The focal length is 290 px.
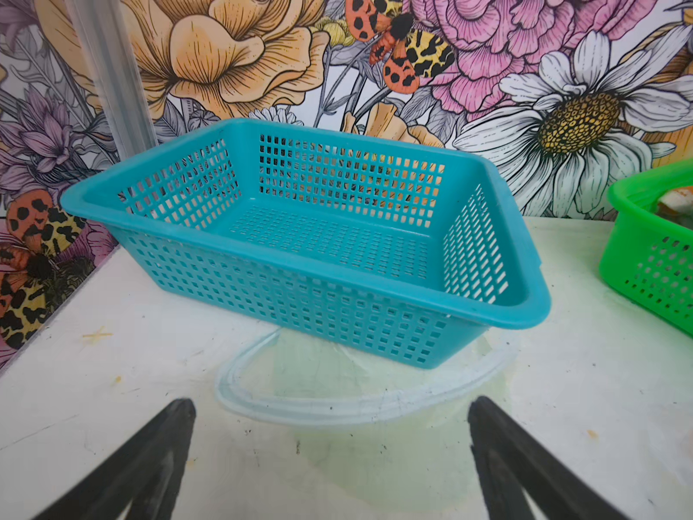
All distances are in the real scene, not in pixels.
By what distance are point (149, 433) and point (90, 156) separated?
0.41 m

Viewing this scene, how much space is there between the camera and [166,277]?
25.7cm

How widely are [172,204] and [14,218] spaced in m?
0.14

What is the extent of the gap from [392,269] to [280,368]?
0.17 m

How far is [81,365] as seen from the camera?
0.22 meters

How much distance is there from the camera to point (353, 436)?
0.21m

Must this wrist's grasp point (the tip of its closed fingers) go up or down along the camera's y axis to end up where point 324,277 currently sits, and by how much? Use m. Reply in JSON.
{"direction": "up", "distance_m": 0.038}

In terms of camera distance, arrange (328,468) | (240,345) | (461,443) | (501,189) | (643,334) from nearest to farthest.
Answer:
(328,468)
(461,443)
(240,345)
(501,189)
(643,334)

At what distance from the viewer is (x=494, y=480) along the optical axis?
87mm

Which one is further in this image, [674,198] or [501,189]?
[674,198]

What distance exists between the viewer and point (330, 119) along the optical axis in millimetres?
419

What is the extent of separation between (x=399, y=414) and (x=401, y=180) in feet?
0.85

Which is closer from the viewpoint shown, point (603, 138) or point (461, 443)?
point (461, 443)

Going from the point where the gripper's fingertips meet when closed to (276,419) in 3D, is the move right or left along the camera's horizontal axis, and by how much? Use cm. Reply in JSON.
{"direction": "left", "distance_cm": 4.5}

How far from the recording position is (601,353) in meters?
0.29

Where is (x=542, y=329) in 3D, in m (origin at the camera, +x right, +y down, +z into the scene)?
(0.195, 0.064, 0.304)

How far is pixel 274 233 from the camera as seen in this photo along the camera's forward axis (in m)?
0.38

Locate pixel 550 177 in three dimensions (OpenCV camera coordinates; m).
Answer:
(0.325, -0.125, 0.480)

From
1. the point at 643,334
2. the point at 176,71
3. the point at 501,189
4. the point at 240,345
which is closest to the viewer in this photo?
the point at 240,345

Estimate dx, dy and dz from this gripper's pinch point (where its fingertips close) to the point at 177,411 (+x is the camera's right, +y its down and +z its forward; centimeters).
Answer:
(-4.5, -0.6, -0.9)

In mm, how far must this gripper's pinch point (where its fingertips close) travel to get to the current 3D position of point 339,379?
150

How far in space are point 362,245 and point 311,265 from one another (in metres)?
0.21

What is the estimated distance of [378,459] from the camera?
20.1cm

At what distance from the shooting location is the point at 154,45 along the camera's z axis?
0.35m

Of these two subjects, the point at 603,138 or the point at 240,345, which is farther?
the point at 603,138

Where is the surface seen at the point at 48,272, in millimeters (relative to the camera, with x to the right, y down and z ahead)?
(-320, 13, 298)

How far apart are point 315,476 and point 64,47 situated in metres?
0.46
